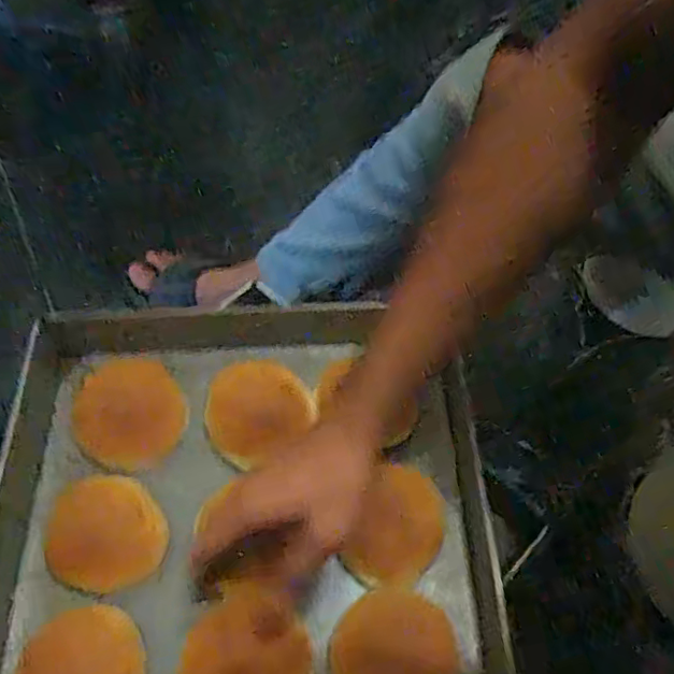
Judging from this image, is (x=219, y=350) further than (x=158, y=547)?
Yes

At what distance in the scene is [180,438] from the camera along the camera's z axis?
0.59 metres

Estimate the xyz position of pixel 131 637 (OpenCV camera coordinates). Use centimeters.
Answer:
(-17.6, 25.9, 52.2)

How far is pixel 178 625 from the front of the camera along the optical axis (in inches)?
20.85

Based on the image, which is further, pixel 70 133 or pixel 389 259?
pixel 389 259

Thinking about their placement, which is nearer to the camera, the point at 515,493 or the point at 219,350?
the point at 515,493

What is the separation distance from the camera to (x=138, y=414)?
59.9 centimetres

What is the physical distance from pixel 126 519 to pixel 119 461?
0.05 meters

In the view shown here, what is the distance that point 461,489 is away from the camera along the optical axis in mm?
579

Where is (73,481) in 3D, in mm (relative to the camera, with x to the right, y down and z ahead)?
(-242, 134, 571)

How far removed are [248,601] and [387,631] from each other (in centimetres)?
12.6

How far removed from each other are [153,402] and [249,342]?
0.12 metres

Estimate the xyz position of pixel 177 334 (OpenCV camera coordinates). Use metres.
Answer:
(-0.161, -0.001, 0.638)

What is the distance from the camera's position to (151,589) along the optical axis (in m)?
0.54

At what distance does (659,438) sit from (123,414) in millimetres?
500

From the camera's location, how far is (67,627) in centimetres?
51.8

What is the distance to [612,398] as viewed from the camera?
56.4 centimetres

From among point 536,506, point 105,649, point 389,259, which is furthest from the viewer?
point 389,259

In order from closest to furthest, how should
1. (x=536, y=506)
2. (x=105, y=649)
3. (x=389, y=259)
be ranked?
(x=105, y=649) → (x=536, y=506) → (x=389, y=259)

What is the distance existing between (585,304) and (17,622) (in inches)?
22.02

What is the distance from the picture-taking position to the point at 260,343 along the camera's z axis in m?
0.66

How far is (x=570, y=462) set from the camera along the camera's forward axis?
1.873 feet

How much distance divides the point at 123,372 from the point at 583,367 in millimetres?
443
